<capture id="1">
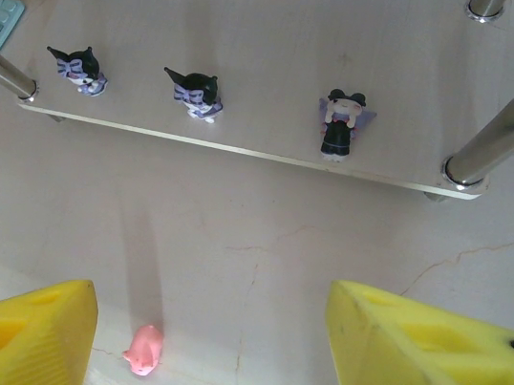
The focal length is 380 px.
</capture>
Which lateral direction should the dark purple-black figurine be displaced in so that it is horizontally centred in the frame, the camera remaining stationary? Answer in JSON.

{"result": "left"}

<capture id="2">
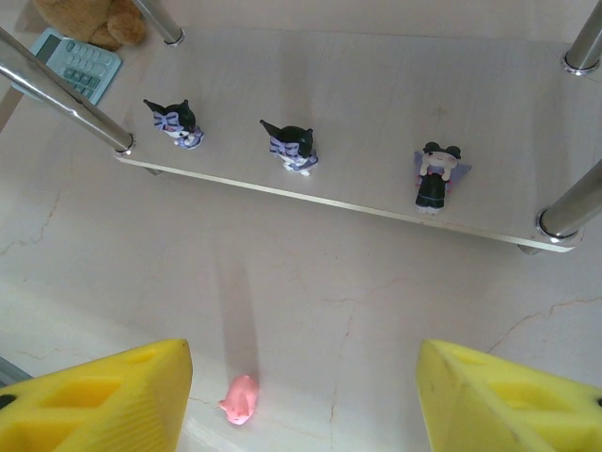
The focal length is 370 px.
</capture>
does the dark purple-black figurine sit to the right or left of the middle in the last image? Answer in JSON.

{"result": "right"}

